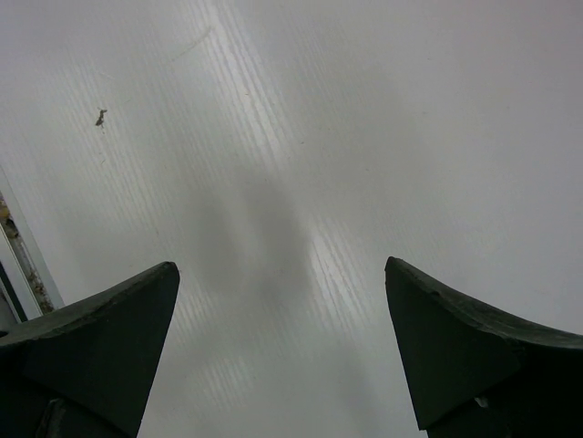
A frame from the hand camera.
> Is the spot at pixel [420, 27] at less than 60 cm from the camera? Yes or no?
Yes.
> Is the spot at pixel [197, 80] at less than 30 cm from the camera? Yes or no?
Yes.
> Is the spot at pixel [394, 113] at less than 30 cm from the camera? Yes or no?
Yes.
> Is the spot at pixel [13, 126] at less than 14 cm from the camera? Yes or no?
No.
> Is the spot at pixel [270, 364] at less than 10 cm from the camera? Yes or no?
No.
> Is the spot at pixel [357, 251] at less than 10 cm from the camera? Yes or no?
No.
